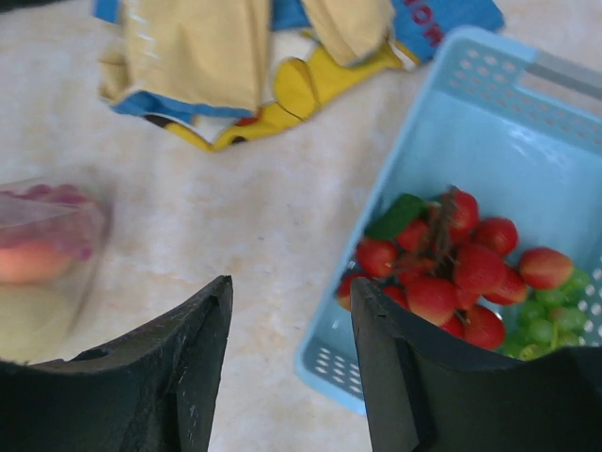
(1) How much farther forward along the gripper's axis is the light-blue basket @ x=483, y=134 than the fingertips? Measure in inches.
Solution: 8.3 inches
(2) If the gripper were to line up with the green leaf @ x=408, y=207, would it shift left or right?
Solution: right
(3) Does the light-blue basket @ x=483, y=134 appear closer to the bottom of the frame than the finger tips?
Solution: no
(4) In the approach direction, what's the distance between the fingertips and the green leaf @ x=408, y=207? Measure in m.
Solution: 0.112 meters
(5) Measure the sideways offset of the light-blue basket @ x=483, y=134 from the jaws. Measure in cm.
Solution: right: 17.8 centimeters
